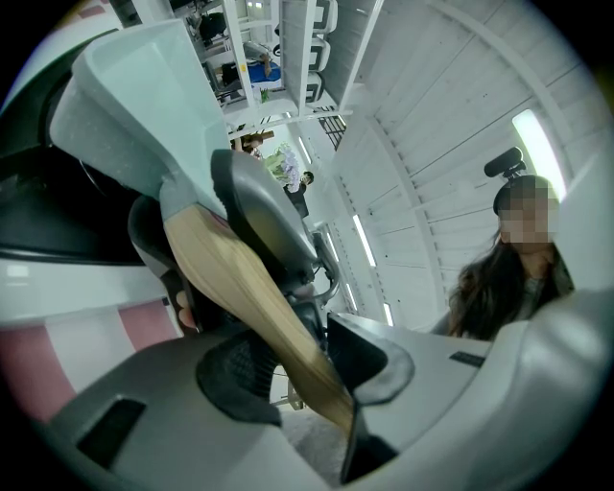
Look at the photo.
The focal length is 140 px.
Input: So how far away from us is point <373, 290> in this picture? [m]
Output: 3.78 m
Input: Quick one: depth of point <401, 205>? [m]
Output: 2.14 m
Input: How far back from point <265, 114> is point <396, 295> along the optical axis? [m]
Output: 1.82 m
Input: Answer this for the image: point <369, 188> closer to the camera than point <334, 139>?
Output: yes
